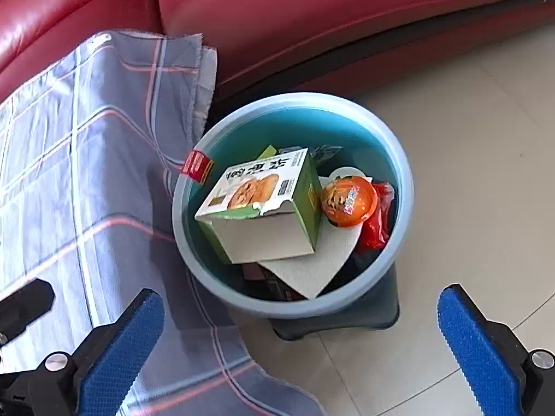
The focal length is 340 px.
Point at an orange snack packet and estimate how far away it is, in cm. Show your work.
Location: (350, 200)
Opposite edges: (321, 206), (378, 197)
Span in the image = √((378 − 321)² + (206 − 197)²) = 58 px
Physical span ≈ 5.5 cm
Depth = focal length × physical span ÷ span in the image = 340 × 5.5 ÷ 58 = 32.2 cm
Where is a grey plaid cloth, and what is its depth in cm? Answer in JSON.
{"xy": [87, 200], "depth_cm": 28.1}
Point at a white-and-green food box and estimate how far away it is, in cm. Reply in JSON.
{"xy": [267, 200], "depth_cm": 27.1}
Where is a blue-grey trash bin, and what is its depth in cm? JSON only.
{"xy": [393, 161], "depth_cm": 30.9}
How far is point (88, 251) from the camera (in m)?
0.26
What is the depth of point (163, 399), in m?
0.20
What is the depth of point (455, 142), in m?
0.78
